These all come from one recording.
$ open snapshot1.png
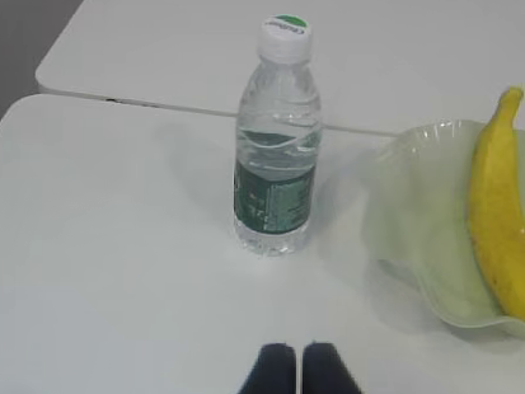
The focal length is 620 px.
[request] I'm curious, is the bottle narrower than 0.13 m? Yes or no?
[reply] Yes
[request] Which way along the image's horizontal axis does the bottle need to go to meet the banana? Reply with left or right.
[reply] Right
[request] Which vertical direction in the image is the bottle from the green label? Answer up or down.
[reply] Up
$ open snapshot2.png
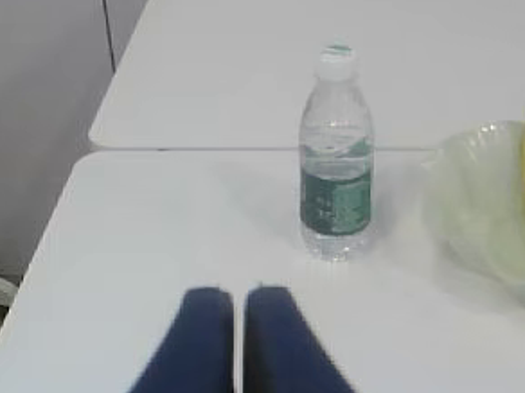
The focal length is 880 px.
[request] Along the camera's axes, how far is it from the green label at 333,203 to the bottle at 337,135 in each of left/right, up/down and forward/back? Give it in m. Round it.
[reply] 0.00 m right / 0.05 m up / 0.02 m back
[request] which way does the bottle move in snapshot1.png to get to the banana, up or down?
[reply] Down
